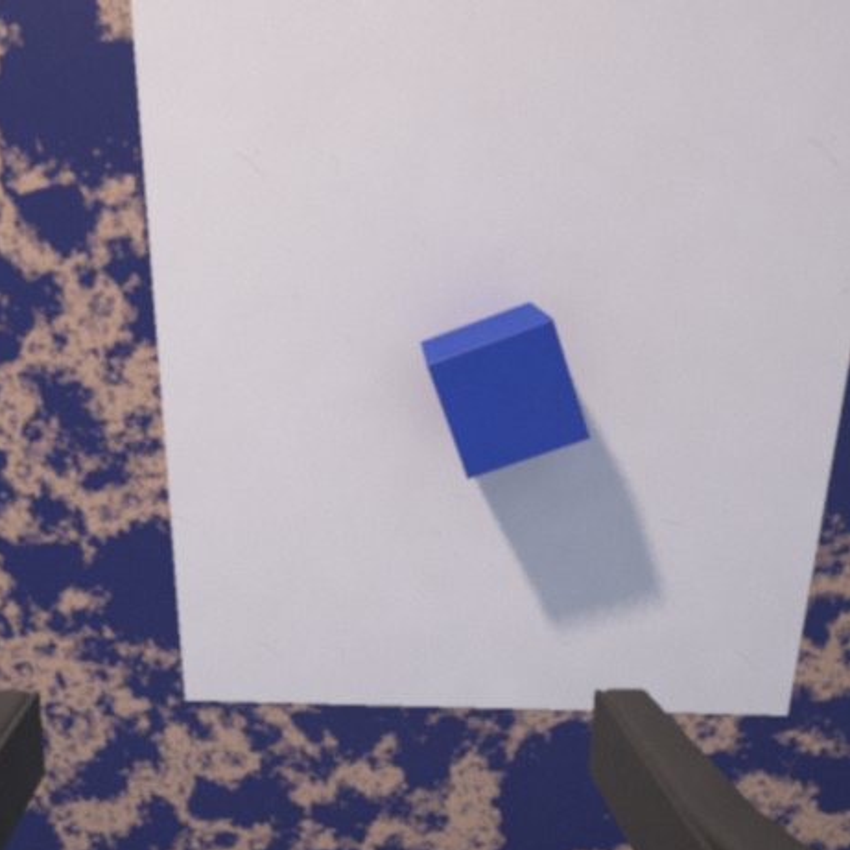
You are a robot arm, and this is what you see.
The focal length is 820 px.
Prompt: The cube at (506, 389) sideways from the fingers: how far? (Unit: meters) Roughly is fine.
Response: 0.08 m right.

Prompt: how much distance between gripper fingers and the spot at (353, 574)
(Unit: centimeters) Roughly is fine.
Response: 31 cm.

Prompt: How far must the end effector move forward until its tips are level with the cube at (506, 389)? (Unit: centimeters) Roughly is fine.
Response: 23 cm.

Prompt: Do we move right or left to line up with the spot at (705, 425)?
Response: Right.

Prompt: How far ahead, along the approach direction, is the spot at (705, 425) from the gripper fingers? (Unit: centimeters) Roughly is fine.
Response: 28 cm.

